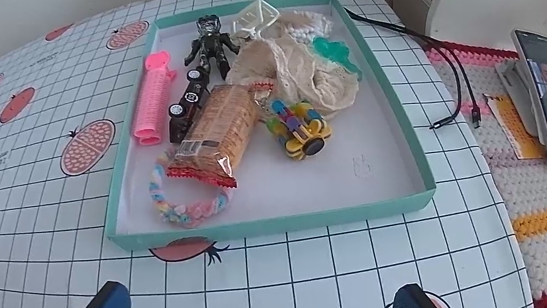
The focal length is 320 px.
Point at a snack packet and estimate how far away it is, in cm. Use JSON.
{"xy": [211, 152], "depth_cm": 21.1}
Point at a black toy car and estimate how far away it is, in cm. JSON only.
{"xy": [182, 112], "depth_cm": 24.3}
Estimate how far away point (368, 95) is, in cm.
27.2
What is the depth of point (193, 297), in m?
0.20
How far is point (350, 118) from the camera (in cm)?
26.1
